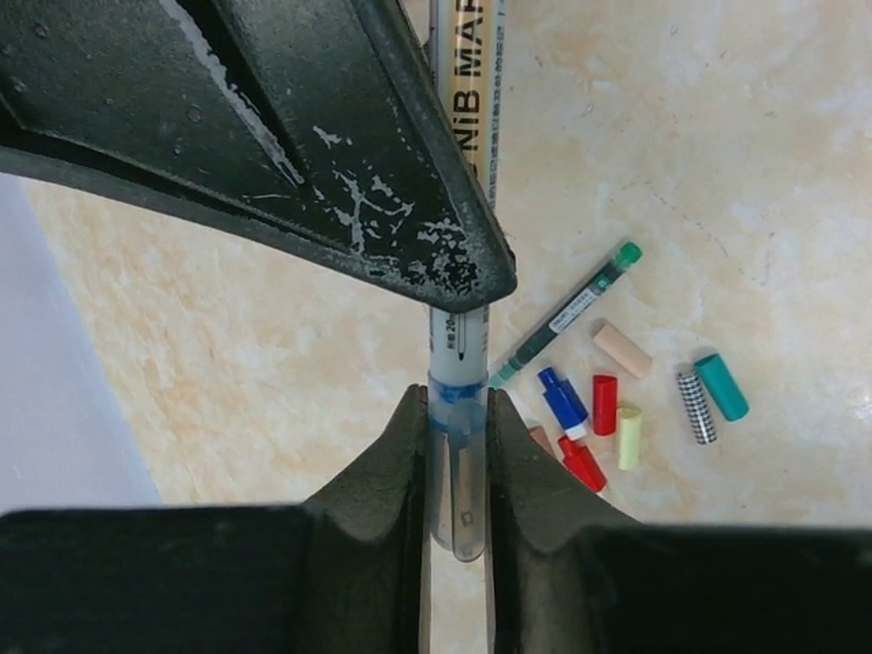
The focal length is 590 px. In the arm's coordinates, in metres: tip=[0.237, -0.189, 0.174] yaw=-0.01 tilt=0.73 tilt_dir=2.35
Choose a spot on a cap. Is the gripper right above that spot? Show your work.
Cap: pixel (464, 520)
Spot straight below the gripper: (648, 262)
Gap right in the picture ≈ 0.019 m, after correcting for the viewing angle (in raw pixels, the point is left of the landing spot)
Gap up in the picture ≈ -0.008 m
Picture right, in the arm's axes = (cos(yaw), sin(yaw)) = (cos(-0.01), sin(-0.01)) = (1.000, -0.010)
Picture up, in the arm's axes = (-sin(yaw), cos(yaw)) = (0.010, 1.000)
Move = gap right * picture right + gap up * picture up = 0.019 * (1.000, -0.010) + (-0.008) * (0.010, 1.000) = (0.019, -0.008) m
New position = tip + move = (0.237, -0.189) + (0.019, -0.008) = (0.256, -0.197) m
Length of the move = sqrt(0.019^2 + (-0.008)^2) = 0.021 m
Lined up (within 0.02 m)? 0.021 >= 0.02, so no
